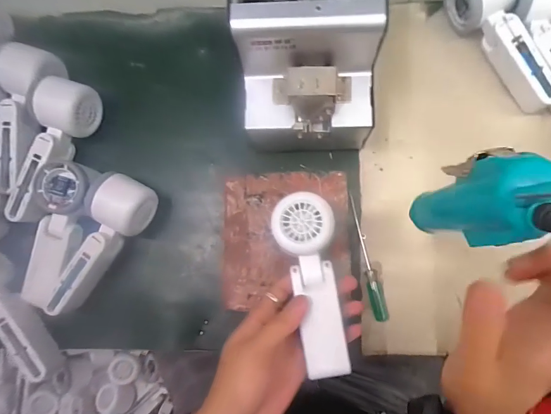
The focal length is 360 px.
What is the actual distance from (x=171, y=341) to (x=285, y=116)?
0.282m

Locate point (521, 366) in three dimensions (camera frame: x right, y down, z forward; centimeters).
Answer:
(14.8, 9.6, 20.5)

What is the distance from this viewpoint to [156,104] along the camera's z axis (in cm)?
49.5

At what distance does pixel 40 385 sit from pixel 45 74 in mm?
531

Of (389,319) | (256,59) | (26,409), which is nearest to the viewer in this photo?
(256,59)

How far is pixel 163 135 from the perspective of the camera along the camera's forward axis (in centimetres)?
52.2

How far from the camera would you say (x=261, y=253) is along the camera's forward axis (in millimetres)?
370

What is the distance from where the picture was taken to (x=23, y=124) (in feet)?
1.303

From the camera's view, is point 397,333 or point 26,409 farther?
point 26,409

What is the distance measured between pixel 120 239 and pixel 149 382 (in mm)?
418

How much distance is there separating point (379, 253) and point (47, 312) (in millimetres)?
357

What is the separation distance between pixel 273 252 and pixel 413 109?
0.233 meters

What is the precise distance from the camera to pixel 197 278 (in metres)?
0.415

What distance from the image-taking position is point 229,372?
0.280 meters

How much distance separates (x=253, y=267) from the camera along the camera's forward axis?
36.7 cm

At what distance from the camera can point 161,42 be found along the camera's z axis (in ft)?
1.502

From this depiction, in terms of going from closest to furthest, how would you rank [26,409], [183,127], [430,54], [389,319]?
[389,319] → [430,54] → [183,127] → [26,409]

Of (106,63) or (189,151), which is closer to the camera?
(106,63)

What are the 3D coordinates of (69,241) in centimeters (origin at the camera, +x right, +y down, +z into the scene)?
(-22.0, 3.8, 39.5)

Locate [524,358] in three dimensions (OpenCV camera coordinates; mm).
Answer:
(150, 91, 205)

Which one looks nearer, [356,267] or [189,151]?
[356,267]

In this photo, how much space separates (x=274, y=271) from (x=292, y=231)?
0.219 ft

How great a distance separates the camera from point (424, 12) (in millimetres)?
427
